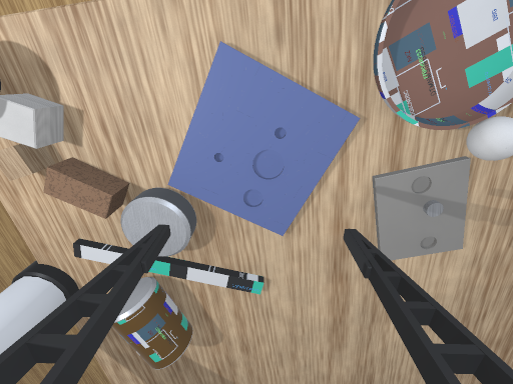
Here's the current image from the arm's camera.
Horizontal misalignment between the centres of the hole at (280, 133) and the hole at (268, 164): 37 mm
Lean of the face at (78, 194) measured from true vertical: 90°
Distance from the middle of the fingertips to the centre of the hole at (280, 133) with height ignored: 26 mm
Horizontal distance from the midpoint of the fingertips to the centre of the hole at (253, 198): 60 mm
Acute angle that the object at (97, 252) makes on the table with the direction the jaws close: 11°
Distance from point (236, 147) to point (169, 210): 105 mm
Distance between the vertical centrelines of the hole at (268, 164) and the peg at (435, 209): 200 mm
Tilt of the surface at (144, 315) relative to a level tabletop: 47°
